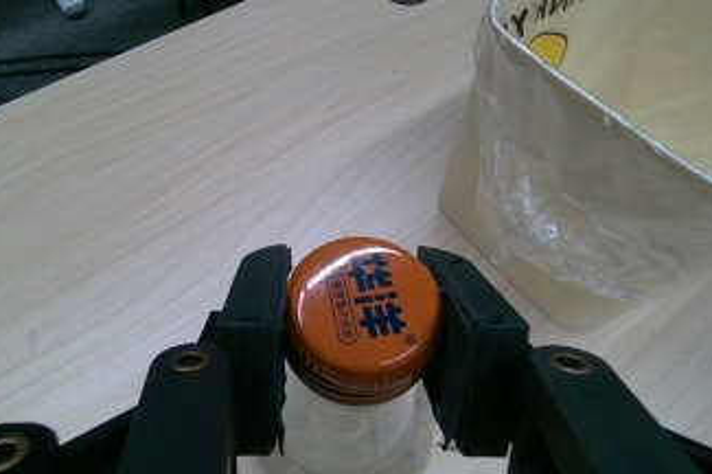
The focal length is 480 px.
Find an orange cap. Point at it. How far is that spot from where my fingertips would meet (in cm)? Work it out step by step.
Where the fingertips would meet: at (353, 295), depth ≈ 11.4 cm
Orange cap: at (362, 290), depth ≈ 8.8 cm
Forward = object depth - fingertip depth = 8.8 - 11.4 = -2.6 cm
Right of the fingertips ≈ 0.0 cm
Down from the fingertips ≈ -0.2 cm
Straight-line distance = sqrt(forward^2 + right^2 + down^2) = sqrt((-2.6)^2 + 0.0^2 + (-0.2)^2) = 2.6 cm
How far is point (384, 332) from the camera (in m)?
0.084
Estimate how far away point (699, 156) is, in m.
0.307
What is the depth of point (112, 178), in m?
0.360
